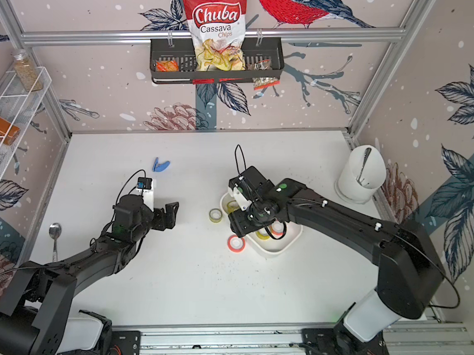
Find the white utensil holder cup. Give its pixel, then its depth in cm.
(362, 175), 97.6 cm
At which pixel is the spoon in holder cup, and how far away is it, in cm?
(366, 154), 96.4 cm
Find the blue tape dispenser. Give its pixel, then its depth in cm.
(158, 166), 109.2 cm
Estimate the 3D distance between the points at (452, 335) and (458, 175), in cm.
41.0
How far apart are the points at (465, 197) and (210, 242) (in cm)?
67.7
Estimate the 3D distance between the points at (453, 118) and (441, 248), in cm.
36.2
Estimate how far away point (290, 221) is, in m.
0.597
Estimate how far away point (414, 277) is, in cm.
44.9
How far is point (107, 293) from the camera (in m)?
0.865
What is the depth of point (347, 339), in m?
0.648
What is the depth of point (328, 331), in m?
0.762
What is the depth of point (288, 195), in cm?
60.2
